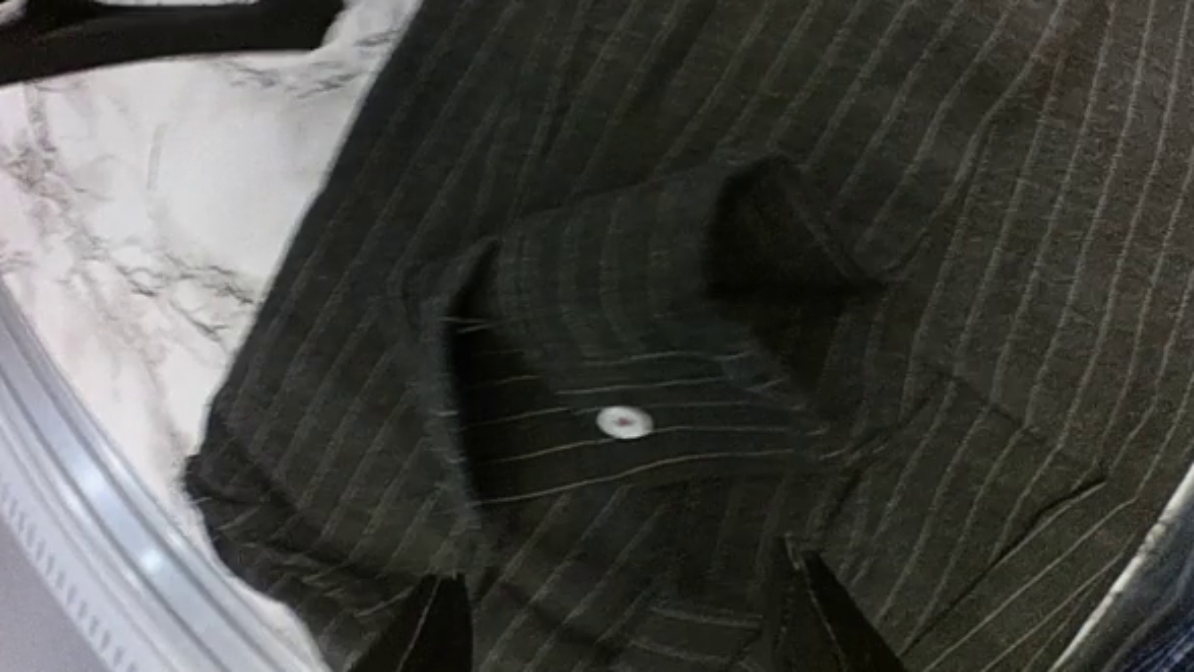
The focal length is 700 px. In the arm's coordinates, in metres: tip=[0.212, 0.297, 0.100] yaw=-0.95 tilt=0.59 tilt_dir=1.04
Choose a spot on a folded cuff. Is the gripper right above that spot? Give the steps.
Folded cuff: pixel (632, 380)
Where the gripper would land: (684, 477)
Error right in the picture: about -0.008 m
Error up in the picture: about 0.029 m
Picture right, in the arm's axes = (cos(yaw), sin(yaw)) = (cos(-0.95), sin(-0.95)) = (0.582, -0.813)
Picture up, in the arm's axes = (-sin(yaw), cos(yaw)) = (0.813, 0.582)
Move = error right * picture right + error up * picture up = -0.008 * (0.582, -0.813) + 0.029 * (0.813, 0.582) = (0.019, 0.023) m
Goal = tip + move = (0.212, 0.297) + (0.019, 0.023) = (0.231, 0.320) m
Distance to move = sqrt(0.019^2 + 0.023^2) = 0.030 m
Lined up (within 0.02 m)? 0.030 >= 0.02, so no
